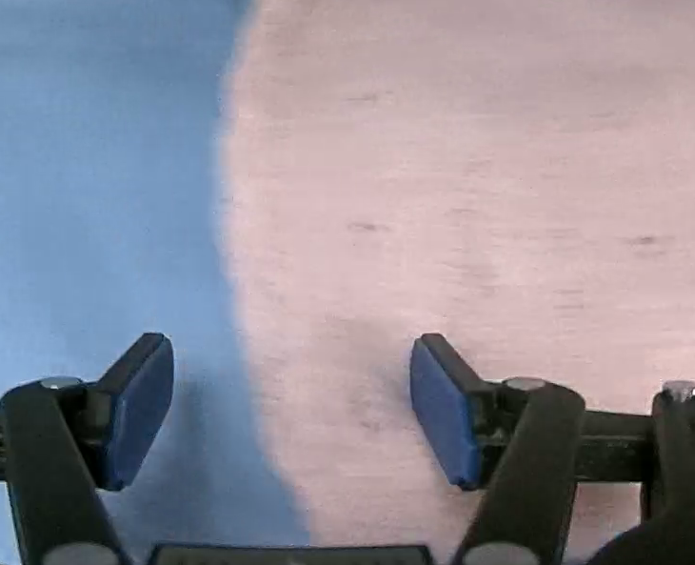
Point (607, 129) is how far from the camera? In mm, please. Roughly 204 mm from the viewpoint.
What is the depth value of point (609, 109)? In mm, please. Somewhere near 209 mm.
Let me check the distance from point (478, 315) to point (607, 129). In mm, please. I get 82 mm.
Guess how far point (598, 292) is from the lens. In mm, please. It's roughly 166 mm from the lens.
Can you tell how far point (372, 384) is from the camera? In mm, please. 162 mm from the camera.
